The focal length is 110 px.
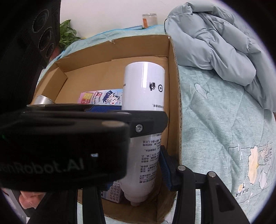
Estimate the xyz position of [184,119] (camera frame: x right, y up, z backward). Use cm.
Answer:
(8.1, -0.3, -17.6)

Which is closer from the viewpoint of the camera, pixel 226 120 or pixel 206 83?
pixel 226 120

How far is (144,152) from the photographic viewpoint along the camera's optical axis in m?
0.092

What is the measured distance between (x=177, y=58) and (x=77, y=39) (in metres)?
0.789

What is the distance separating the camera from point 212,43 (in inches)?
6.19

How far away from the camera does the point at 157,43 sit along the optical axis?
0.757 feet

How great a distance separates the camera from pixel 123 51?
0.881 ft

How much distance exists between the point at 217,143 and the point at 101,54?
38.0 centimetres

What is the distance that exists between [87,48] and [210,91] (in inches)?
14.14

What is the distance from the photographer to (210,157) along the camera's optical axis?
138mm

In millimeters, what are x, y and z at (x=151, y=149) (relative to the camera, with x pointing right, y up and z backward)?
(12, -29, -94)

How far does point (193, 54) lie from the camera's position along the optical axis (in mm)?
196

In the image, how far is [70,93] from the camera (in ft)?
0.875

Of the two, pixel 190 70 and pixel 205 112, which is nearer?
pixel 205 112

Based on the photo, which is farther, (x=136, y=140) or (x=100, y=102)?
(x=100, y=102)

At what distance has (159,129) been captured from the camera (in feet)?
0.281
